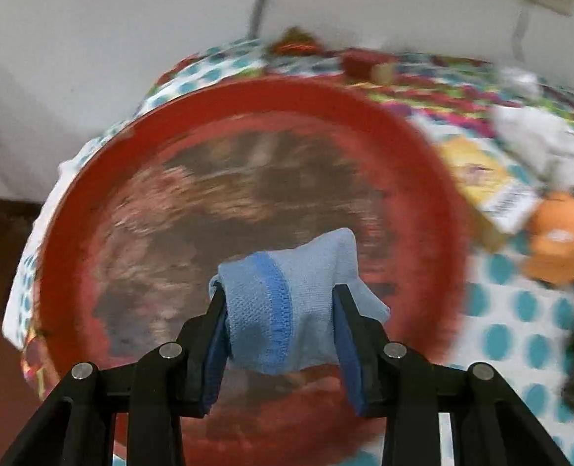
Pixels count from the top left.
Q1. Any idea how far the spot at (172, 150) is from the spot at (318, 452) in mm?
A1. Straight line: 288 mm.

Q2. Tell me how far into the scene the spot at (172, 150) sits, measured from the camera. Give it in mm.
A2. About 289 mm.

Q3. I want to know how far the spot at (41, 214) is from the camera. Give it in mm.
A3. 498 mm from the camera.

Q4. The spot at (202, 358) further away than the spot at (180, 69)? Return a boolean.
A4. false

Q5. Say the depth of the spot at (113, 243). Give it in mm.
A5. Around 237 mm.

